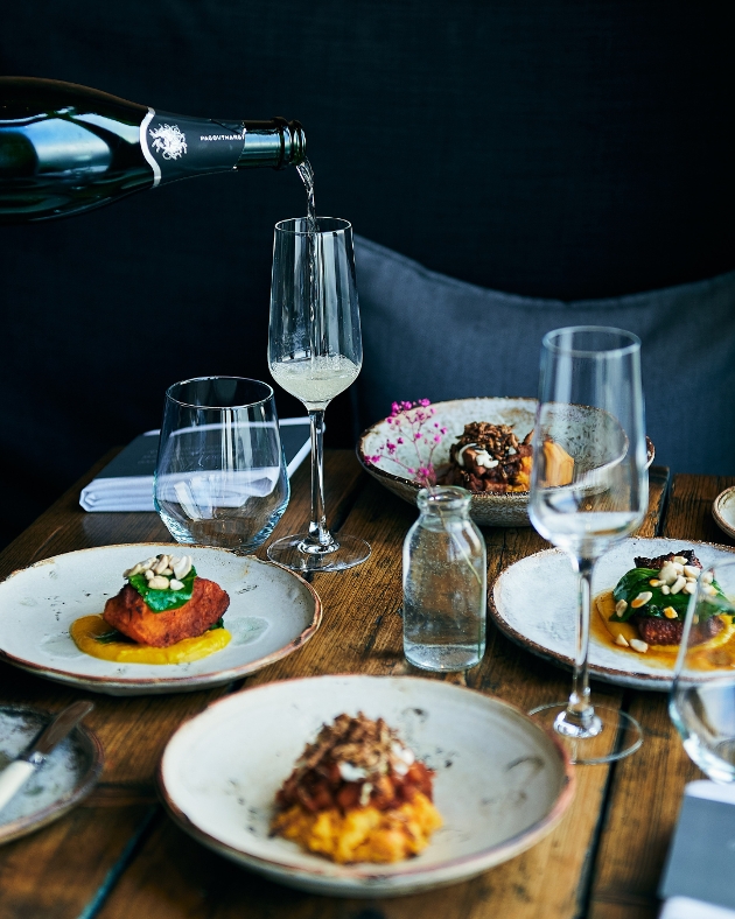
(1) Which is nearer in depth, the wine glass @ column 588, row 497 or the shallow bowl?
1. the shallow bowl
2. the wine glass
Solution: 2
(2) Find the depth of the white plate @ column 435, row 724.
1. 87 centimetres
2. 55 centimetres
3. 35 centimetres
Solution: 1
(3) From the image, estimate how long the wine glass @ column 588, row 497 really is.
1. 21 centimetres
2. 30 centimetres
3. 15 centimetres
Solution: 1
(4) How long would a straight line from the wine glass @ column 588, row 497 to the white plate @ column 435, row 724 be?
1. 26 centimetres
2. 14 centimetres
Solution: 2
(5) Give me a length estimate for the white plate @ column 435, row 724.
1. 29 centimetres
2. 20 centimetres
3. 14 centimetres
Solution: 2
